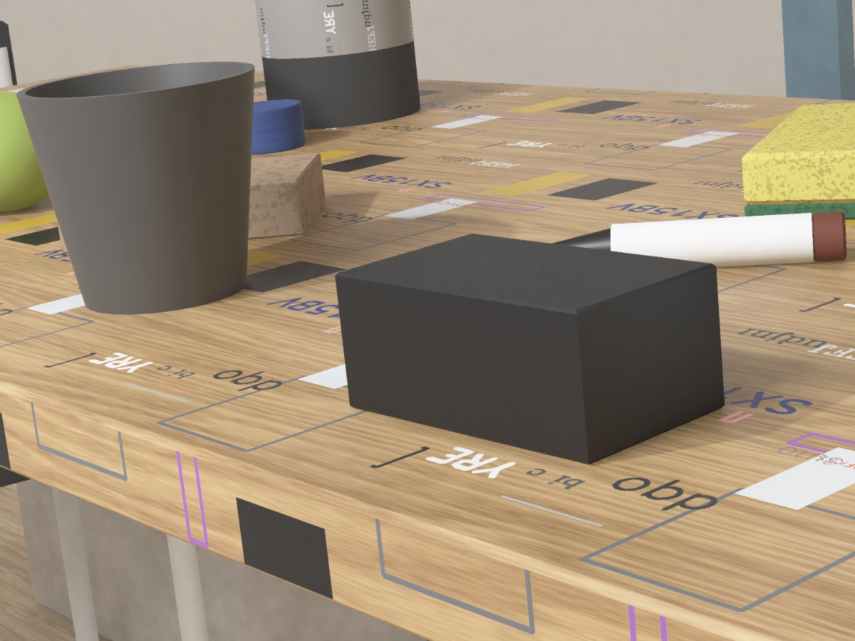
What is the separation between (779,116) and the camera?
3.008 feet

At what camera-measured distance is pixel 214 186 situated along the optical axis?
2.082ft

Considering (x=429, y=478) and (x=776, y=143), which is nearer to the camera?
(x=429, y=478)

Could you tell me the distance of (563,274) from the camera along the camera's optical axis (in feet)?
1.545

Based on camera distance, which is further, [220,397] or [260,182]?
[260,182]

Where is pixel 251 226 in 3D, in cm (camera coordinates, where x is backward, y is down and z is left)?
(-74.8, -3.8, 7.1)

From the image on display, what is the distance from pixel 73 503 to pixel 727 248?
5.766 ft

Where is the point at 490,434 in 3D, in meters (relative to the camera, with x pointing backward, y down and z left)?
(-0.467, 0.029, -0.016)

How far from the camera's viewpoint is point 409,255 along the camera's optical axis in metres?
0.511

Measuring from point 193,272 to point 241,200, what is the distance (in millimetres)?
32

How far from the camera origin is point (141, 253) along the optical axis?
2.075ft

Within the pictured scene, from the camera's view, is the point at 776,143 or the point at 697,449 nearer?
the point at 697,449

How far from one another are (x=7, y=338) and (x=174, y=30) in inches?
117.19

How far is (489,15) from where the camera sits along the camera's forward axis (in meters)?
3.371

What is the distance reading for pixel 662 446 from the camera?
1.484 ft

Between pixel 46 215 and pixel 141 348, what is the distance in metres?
0.274

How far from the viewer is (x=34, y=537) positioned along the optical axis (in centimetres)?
260.5
